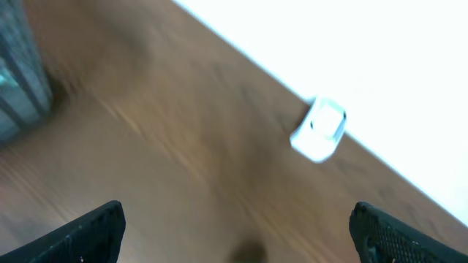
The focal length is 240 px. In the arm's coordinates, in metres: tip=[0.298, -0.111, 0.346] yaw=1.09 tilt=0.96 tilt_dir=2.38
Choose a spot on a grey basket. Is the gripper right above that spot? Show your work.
Grey basket: pixel (25, 90)
Going straight down, the gripper lands at: (156, 237)
Offset right in the picture ≈ -0.202 m
Offset up in the picture ≈ 0.172 m
Picture right, in the arm's axes = (cos(yaw), sin(yaw)) = (cos(1.09), sin(1.09)) = (0.462, 0.887)
Picture up, in the arm's axes = (-sin(yaw), cos(yaw)) = (-0.887, 0.462)
Move = offset right × picture right + offset up × picture up = -0.202 × (0.462, 0.887) + 0.172 × (-0.887, 0.462) = (-0.246, -0.100) m
Goal = tip + move = (0.298, -0.111) + (-0.246, -0.100) = (0.052, -0.211) m
Length of the move = √((-0.246)² + (-0.100)²) = 0.266 m
Lined up (within 0.02 m)? 0.266 ≥ 0.02, so no
